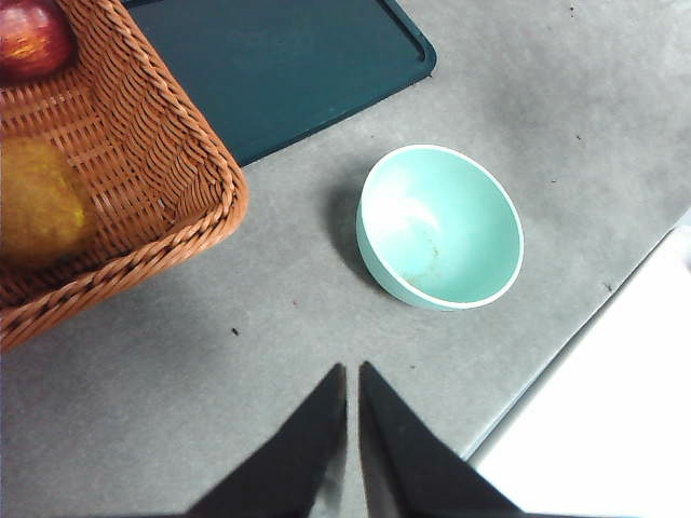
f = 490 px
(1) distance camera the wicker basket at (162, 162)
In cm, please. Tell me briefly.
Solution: Somewhere near 30.1 cm.
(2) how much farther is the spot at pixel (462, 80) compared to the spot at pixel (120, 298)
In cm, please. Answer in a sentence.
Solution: The spot at pixel (462, 80) sits 17.8 cm further back.
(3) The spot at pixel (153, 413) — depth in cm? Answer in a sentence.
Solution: I'd say 27.4 cm.
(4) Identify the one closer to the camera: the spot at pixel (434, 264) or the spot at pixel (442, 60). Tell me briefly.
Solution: The spot at pixel (434, 264).
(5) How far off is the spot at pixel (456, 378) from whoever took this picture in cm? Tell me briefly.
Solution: Approximately 34.7 cm.
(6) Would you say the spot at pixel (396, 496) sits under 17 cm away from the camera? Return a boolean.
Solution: true
